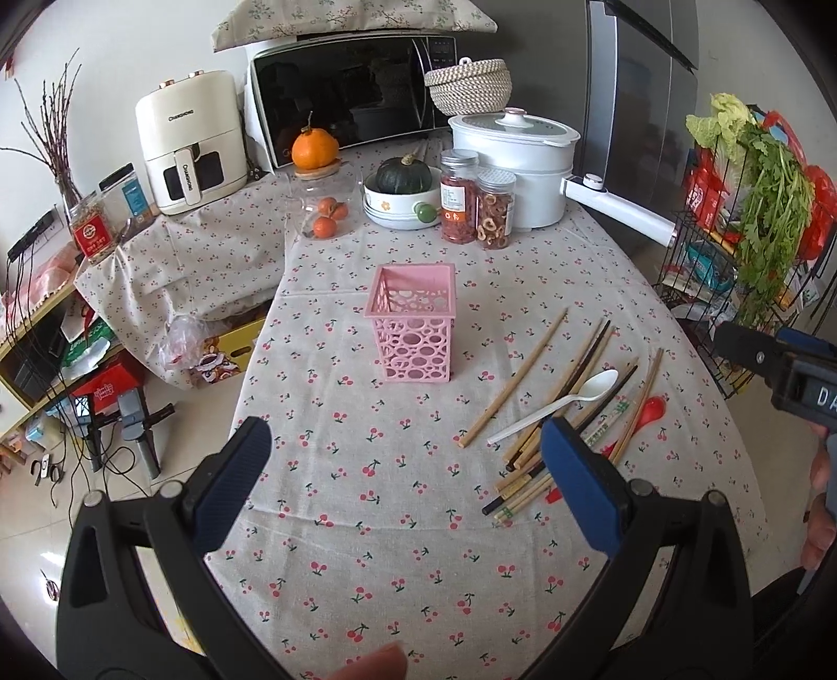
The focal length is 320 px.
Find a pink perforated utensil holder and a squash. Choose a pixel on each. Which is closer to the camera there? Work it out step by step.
Pink perforated utensil holder: at (408, 341), depth ~ 29.1 cm
Squash: at (399, 176), depth ~ 49.9 cm
Compare the depths: 29.1 < 49.9
Closer to the camera: pink perforated utensil holder
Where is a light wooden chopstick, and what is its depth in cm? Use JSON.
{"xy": [527, 364], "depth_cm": 33.0}
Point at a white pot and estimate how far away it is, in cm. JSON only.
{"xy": [533, 147], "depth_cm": 39.4}
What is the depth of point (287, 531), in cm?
22.7
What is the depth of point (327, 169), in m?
0.481
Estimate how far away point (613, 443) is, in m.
0.252
